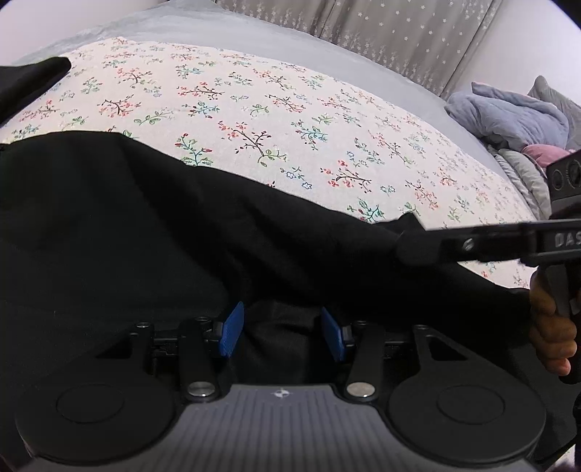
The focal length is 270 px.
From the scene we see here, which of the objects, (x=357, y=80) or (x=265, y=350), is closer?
(x=265, y=350)

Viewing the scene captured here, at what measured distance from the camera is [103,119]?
0.204m

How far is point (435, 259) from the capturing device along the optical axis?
10.9 centimetres

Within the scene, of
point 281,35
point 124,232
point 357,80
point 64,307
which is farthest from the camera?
point 281,35

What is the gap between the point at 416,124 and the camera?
0.470 m

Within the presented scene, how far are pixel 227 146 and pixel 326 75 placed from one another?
375 mm

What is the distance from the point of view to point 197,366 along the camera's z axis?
0.220 feet

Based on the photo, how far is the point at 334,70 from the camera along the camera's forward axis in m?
0.536

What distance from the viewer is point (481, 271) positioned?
24.1 cm

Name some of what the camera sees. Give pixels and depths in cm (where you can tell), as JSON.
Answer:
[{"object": "patterned curtain", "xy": [399, 28]}, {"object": "black pants", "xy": [152, 232], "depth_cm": 13.6}, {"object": "cream floral sheet", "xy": [290, 120], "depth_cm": 29.0}]

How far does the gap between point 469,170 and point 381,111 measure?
0.745ft

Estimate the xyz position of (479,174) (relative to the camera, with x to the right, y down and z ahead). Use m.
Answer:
(0.452, -0.168, 0.482)

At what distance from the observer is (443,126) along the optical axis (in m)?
0.627

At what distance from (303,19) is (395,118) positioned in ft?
6.072

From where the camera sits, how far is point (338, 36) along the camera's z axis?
1.600 meters

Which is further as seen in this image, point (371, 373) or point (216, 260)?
point (216, 260)

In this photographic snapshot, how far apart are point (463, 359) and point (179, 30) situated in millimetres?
777

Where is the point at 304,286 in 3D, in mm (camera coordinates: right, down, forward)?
(11, 22, 147)
